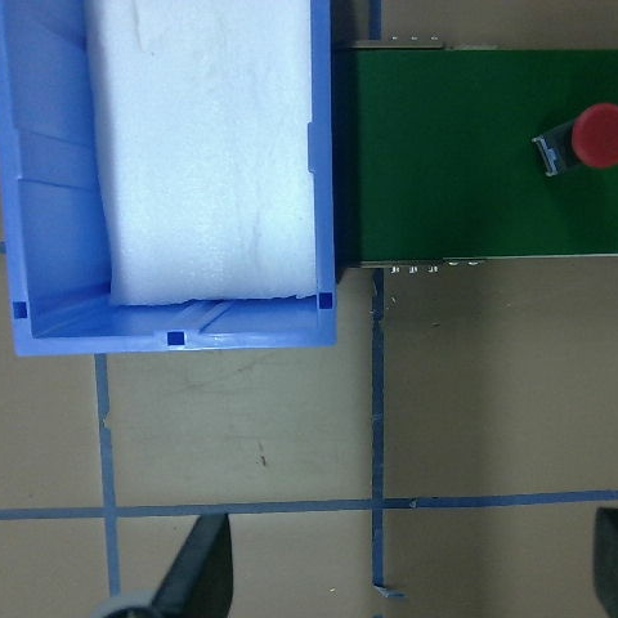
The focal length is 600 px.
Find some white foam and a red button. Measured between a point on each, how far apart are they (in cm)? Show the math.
White foam: at (201, 83), depth ~ 45.4 cm
Red button: at (603, 129), depth ~ 37.0 cm
Difference in the image plane ~ 27.8 cm
Depth difference = 45.4 - 37.0 = 8.4 cm
Straight-line distance = sqrt(difference in the image plane**2 + depth difference**2) = sqrt(27.8**2 + 8.4**2) = 29.0 cm
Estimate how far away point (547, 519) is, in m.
0.554
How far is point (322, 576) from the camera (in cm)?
55.2
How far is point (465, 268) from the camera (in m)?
0.517
